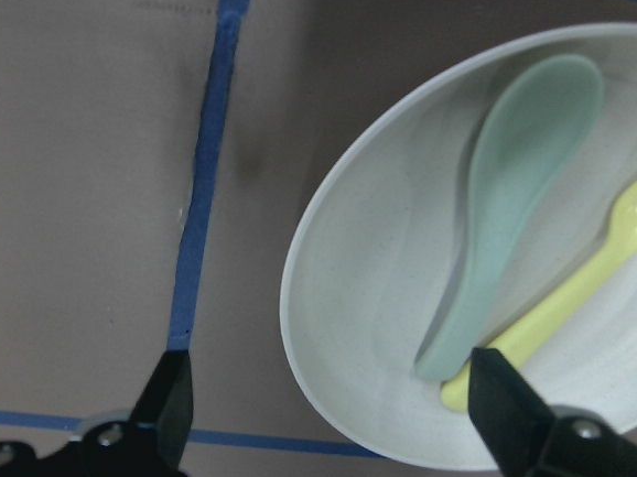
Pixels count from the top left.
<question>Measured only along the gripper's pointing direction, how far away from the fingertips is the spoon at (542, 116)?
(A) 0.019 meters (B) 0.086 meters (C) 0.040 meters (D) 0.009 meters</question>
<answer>(C) 0.040 meters</answer>
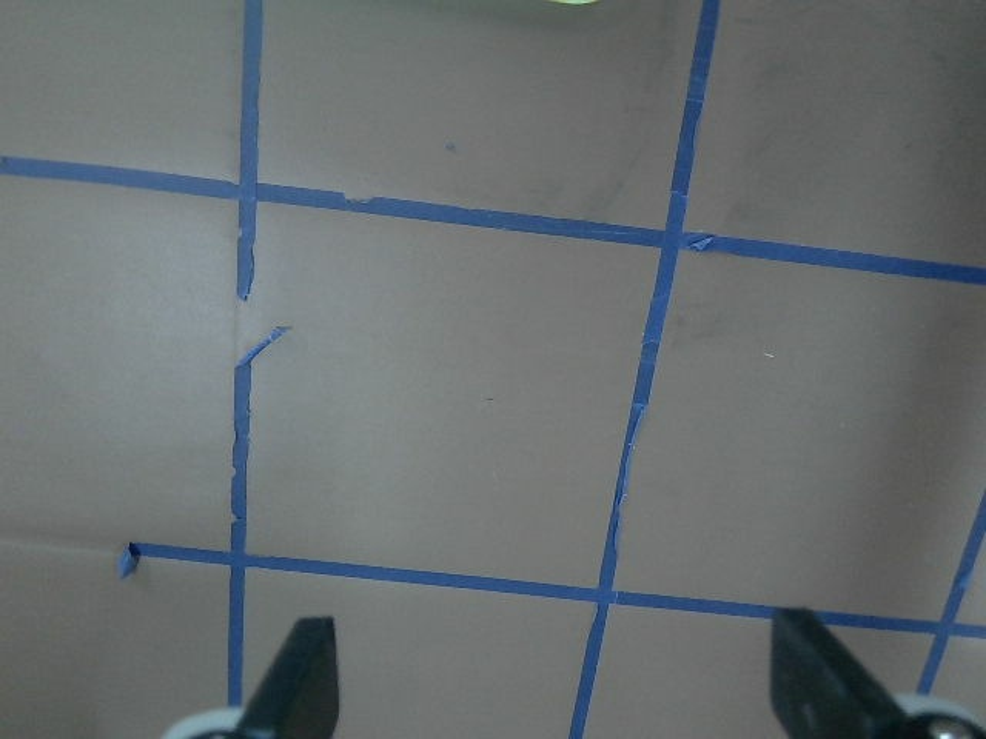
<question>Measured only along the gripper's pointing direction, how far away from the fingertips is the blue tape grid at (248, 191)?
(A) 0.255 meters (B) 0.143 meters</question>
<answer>(A) 0.255 meters</answer>
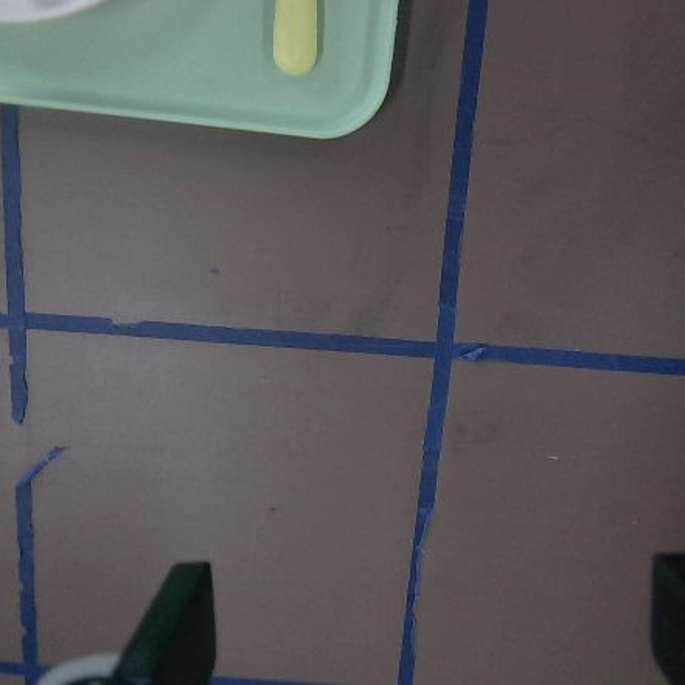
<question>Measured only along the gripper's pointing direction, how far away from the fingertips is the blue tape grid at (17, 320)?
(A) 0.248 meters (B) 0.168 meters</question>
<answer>(A) 0.248 meters</answer>
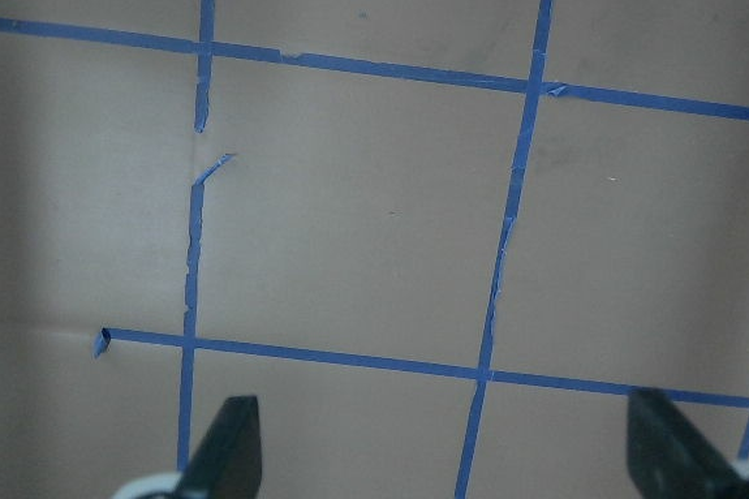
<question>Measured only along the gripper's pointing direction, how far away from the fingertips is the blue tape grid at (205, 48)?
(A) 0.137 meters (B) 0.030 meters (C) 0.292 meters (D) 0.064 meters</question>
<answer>(C) 0.292 meters</answer>
